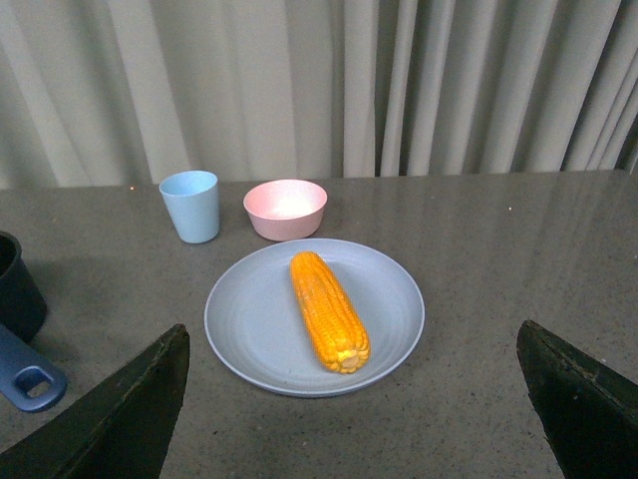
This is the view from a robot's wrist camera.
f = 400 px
**Question:** How far in front of the end effector tip, along its axis, is the plate near (249, 329)? A rough figure will do.
**Answer:** The plate near (249, 329) is 23 centimetres ahead.

**Question:** Determine if the end effector, advanced 30 centimetres along its pointing direction, would still be short of the corn near (327, 310).
**Answer:** nope

**Question:** Sideways adjustment for the plate near (249, 329)? A rough figure will do.
**Answer:** My estimate is 8 centimetres to the left.

